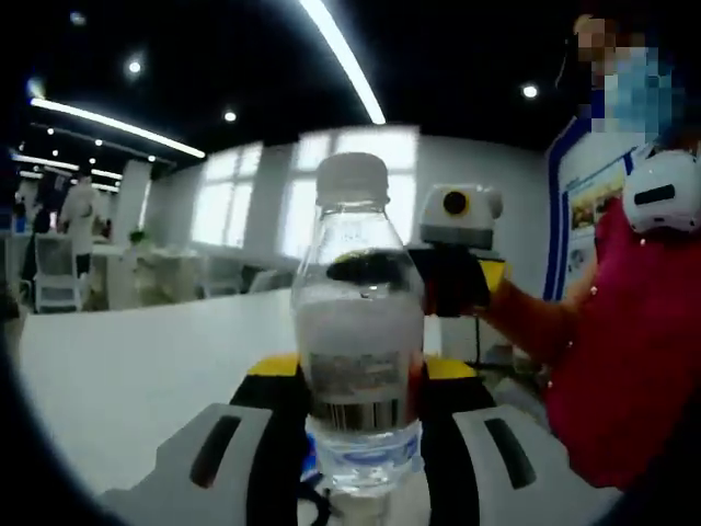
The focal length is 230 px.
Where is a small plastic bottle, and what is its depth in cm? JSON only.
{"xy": [358, 317], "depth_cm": 7.4}
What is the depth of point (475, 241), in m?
0.197
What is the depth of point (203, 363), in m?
0.491
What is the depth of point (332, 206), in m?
0.098
